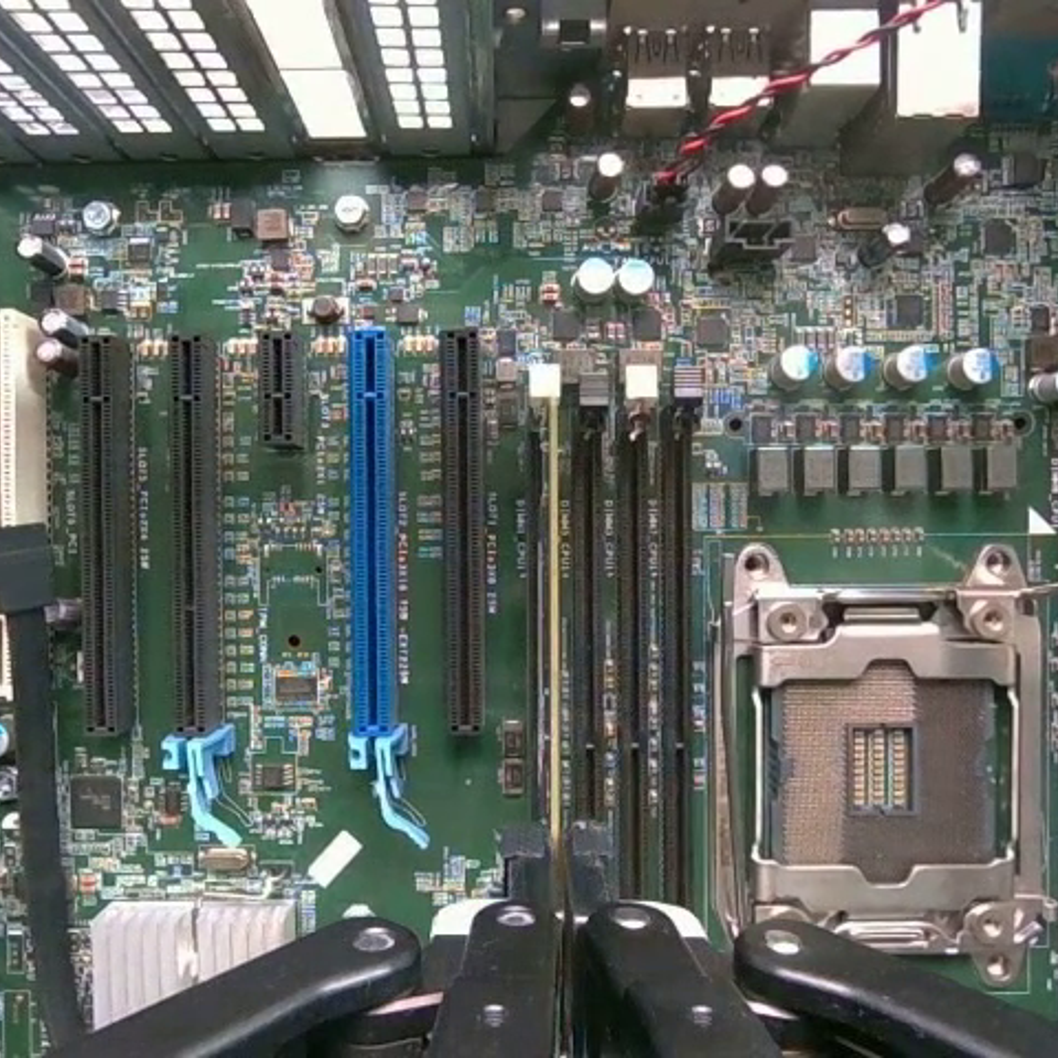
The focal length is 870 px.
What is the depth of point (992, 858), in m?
0.198
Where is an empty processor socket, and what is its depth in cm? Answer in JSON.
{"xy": [889, 759], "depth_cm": 19.8}
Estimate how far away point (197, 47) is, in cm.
15.5
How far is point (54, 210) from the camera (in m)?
0.201
